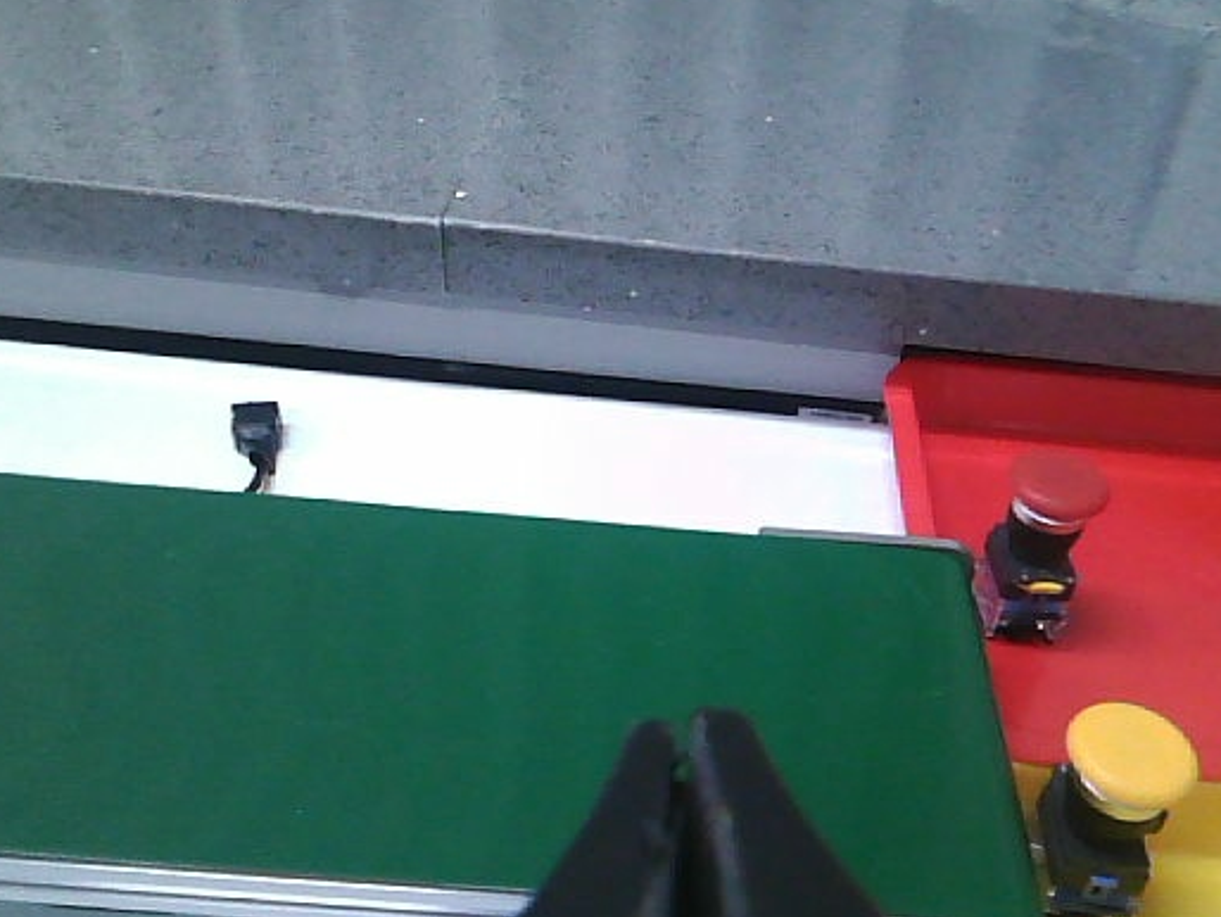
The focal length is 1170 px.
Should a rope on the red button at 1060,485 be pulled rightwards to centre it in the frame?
no
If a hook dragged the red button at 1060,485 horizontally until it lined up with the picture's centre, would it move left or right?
left
